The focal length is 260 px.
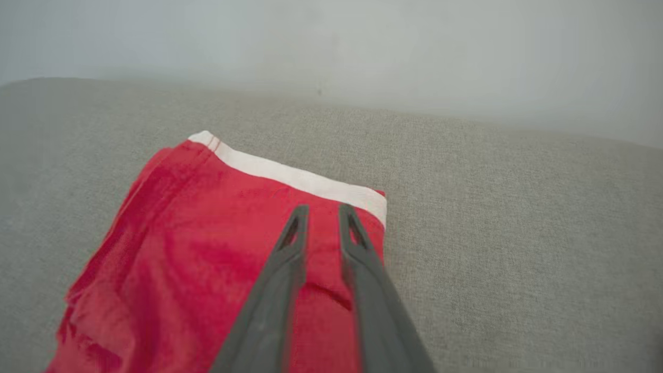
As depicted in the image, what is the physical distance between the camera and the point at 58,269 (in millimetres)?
180

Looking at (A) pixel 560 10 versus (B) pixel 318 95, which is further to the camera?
(B) pixel 318 95

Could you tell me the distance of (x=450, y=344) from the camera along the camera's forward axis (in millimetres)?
143

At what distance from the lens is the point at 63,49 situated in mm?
514

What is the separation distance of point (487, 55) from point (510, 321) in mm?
365

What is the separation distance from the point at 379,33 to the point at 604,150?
11.99 inches

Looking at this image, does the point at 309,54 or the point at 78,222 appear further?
the point at 309,54

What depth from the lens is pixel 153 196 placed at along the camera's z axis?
16.7cm

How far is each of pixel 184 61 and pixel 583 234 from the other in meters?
0.61

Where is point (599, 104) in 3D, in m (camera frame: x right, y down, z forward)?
(0.406, -0.125, 0.380)

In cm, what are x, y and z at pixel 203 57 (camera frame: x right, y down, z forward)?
(-23.1, -23.2, 47.2)

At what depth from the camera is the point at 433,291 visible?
161mm

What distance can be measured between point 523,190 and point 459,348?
0.14 meters

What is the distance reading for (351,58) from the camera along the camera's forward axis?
0.42 metres

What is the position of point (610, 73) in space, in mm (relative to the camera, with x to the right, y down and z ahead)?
(387, -157, 345)

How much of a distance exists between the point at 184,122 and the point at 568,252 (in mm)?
365

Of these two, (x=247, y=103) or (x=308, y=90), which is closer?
(x=247, y=103)

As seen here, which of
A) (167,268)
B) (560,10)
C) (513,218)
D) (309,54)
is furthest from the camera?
(309,54)

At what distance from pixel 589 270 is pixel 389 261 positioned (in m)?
0.14

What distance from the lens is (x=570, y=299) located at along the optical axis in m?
0.15

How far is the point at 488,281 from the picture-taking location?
0.16 metres

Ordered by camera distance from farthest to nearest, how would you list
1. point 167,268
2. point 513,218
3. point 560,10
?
point 560,10 → point 513,218 → point 167,268

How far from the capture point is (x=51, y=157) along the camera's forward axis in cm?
25.3
